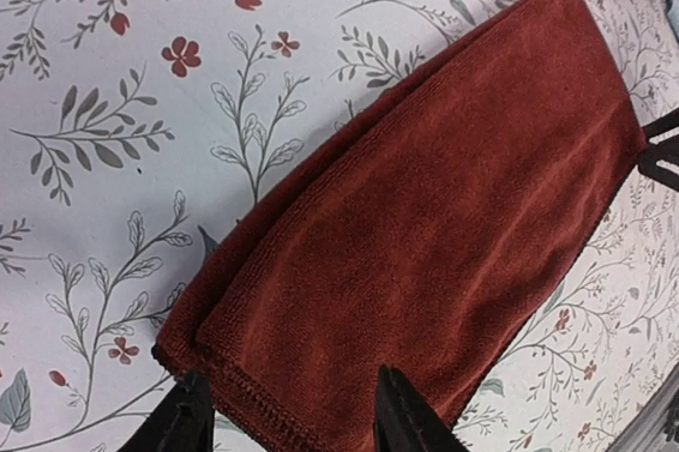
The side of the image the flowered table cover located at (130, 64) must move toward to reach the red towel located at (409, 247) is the right.
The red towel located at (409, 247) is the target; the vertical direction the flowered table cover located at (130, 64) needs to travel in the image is down.
